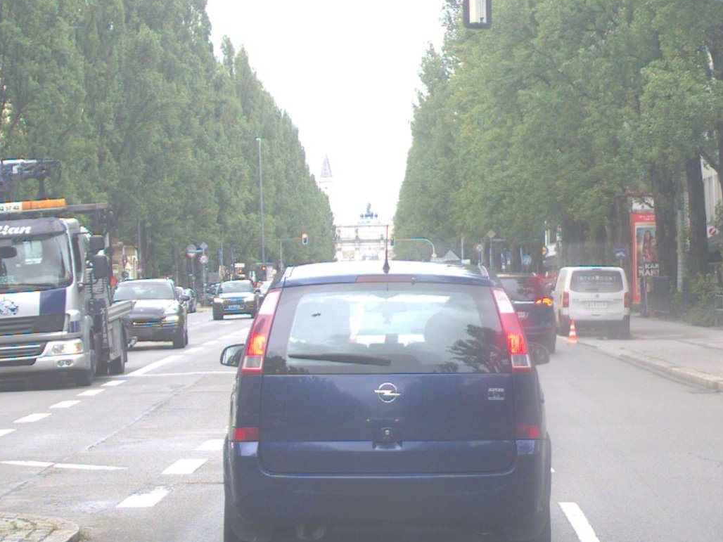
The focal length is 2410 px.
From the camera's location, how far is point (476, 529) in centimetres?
1147

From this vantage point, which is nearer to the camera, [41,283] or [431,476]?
[431,476]

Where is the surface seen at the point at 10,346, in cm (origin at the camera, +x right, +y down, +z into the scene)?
(-530, 113, 3653)

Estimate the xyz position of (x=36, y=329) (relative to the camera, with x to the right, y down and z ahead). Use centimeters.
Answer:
(-491, 87, 3653)

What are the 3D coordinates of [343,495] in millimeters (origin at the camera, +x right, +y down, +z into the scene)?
(-86, 1064, 11483)

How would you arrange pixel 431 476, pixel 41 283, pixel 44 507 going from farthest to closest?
pixel 41 283
pixel 44 507
pixel 431 476

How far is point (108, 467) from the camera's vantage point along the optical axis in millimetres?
20708

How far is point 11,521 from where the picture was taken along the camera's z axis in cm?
1487

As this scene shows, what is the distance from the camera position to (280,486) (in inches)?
456

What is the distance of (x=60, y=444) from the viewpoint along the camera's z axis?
2466 centimetres

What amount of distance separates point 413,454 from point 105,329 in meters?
25.6

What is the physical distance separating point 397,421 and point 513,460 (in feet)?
1.96

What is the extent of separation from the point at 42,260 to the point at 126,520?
2272 cm

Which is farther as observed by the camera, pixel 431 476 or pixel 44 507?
pixel 44 507

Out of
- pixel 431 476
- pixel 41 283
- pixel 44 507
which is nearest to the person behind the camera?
pixel 431 476

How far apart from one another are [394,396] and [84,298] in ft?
83.3

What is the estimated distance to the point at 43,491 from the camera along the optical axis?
18.2m

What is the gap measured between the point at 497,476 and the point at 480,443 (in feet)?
0.59

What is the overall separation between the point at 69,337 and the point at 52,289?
0.76 meters

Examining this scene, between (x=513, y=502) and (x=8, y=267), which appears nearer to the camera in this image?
(x=513, y=502)

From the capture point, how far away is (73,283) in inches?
1450

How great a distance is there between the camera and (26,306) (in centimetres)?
3654

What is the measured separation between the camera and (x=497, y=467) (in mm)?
11513
